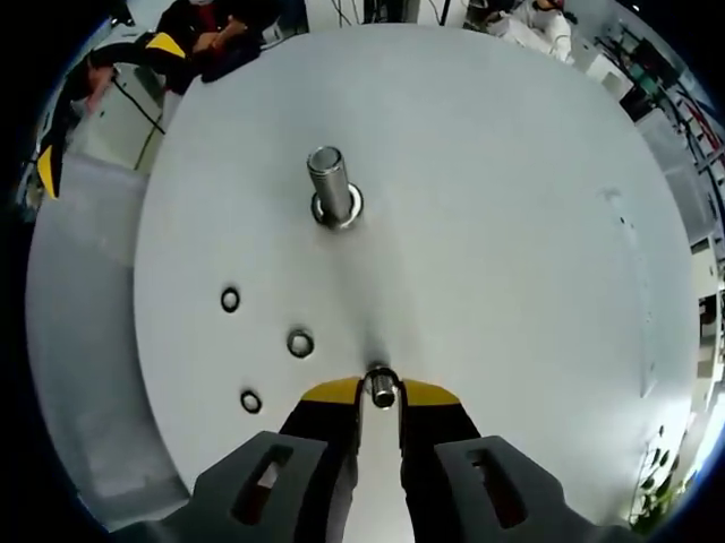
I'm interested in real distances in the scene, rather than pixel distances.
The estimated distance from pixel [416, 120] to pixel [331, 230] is 13.7 centimeters.
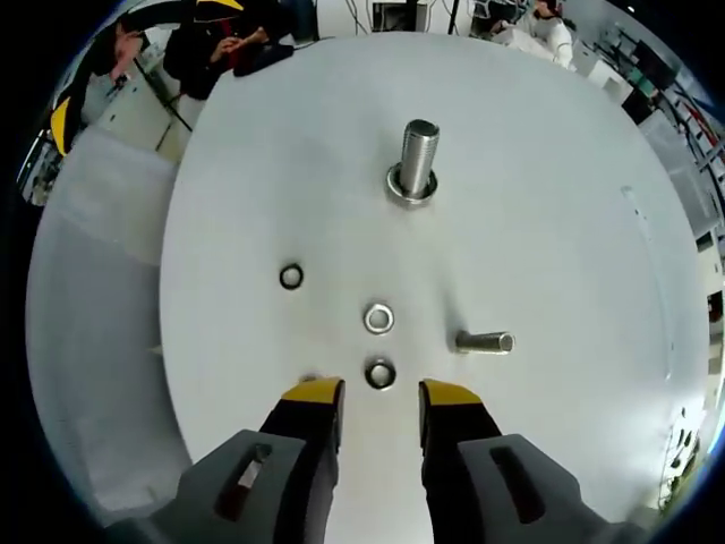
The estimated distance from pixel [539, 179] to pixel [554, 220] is 4.5 centimeters.
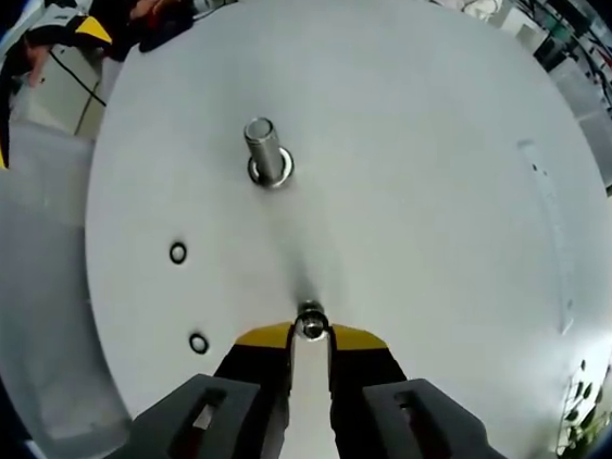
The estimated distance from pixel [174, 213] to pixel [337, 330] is 16.3 centimeters.
